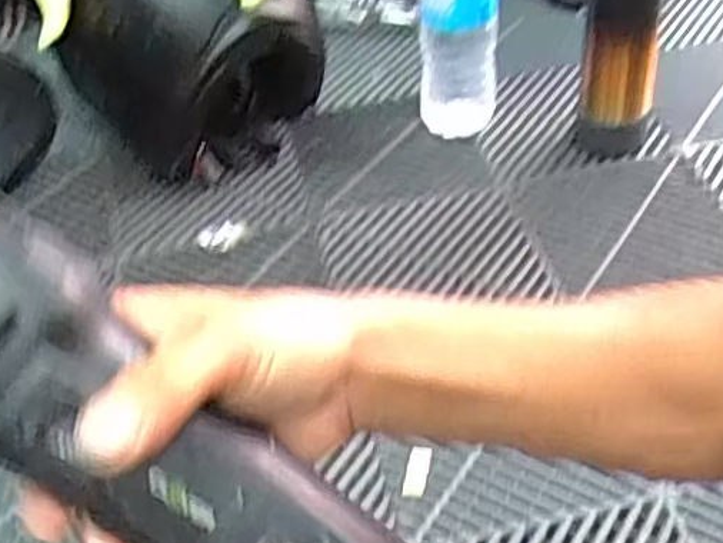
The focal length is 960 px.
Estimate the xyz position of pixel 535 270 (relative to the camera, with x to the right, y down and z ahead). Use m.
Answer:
(0.161, 0.000, 0.882)

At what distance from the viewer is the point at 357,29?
1.194 meters

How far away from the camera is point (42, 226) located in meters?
0.922

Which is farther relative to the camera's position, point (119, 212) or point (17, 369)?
point (119, 212)

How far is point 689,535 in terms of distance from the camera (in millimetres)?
670

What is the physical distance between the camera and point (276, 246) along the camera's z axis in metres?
0.934

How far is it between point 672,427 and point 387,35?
0.867 m

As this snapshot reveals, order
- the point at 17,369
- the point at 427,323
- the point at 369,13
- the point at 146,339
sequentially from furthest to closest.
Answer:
1. the point at 369,13
2. the point at 427,323
3. the point at 146,339
4. the point at 17,369

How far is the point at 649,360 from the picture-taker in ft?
1.282

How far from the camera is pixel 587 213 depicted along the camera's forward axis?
3.028 feet

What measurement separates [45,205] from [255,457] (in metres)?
0.689

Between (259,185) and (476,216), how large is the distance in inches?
8.86

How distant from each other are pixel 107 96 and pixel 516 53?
1.738 ft

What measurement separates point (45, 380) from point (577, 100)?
805 millimetres

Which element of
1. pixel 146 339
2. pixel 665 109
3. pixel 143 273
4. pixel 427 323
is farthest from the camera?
pixel 665 109

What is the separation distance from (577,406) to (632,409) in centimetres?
2.4

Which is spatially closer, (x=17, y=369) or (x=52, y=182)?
(x=17, y=369)

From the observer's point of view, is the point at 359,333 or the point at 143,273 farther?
the point at 143,273

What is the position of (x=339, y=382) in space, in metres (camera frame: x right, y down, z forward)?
(-0.008, 0.041, 0.354)

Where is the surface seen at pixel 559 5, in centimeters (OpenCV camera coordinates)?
(23.6, -31.6, 115.5)

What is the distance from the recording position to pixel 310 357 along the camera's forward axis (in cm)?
33.8

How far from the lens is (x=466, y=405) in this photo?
37.8 centimetres

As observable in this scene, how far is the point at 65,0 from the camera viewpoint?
0.893 m
